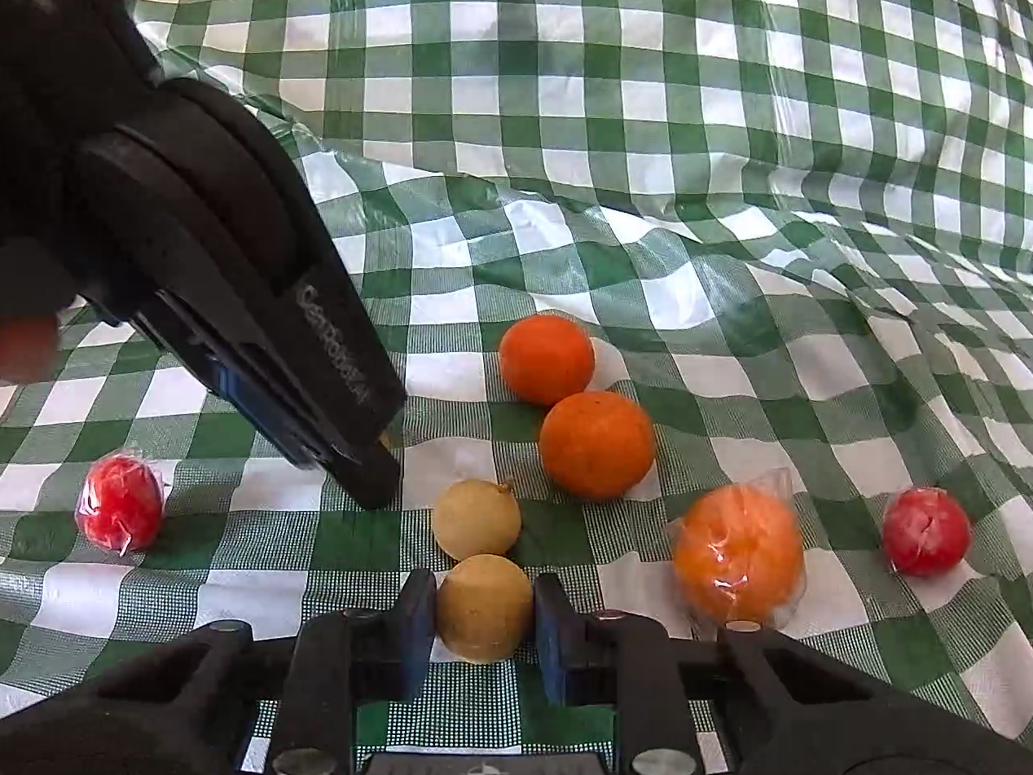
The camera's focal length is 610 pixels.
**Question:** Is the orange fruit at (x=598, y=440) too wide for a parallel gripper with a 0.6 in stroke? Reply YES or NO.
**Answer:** YES

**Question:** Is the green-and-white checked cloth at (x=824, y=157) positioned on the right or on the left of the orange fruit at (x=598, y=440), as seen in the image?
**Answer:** right

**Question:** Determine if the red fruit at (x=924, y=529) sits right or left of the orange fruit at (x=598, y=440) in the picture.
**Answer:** right

